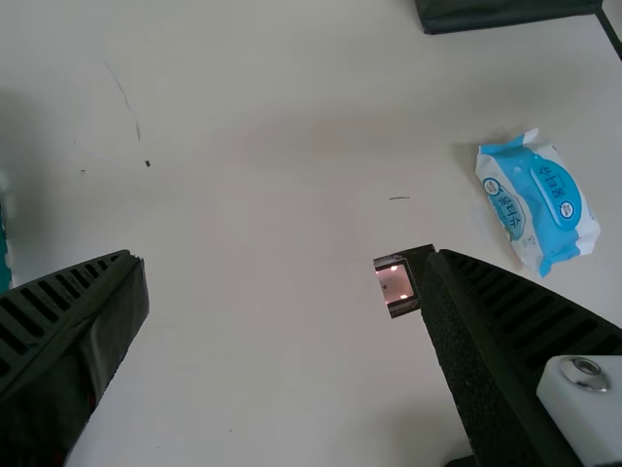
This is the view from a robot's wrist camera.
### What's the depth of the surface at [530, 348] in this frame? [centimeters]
About 7.5 cm.

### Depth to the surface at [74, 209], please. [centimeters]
About 34.2 cm.

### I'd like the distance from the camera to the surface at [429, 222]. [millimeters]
About 404 mm.

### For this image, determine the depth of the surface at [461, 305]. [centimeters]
About 9.0 cm.

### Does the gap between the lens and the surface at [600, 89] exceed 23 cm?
Yes.

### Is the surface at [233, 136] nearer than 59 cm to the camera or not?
Yes.

